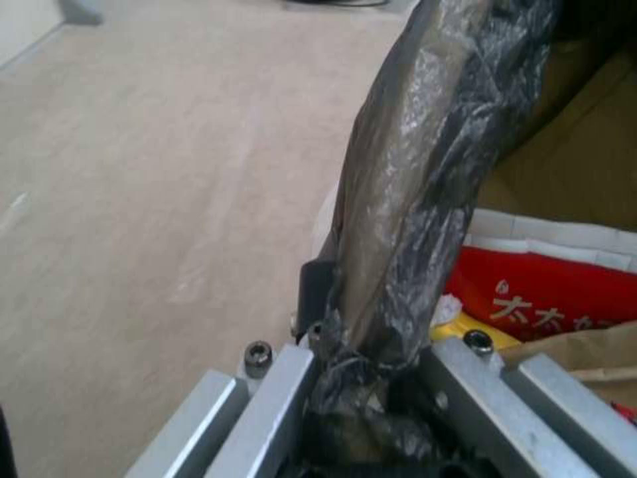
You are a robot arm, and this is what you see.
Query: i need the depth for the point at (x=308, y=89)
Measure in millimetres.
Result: around 767 millimetres
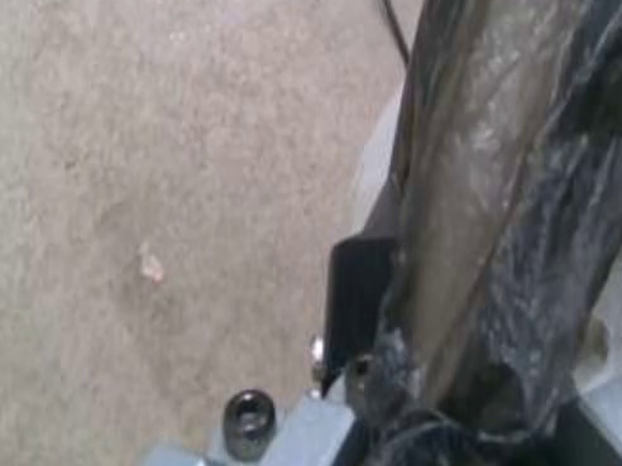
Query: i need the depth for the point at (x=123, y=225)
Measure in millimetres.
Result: around 442 millimetres
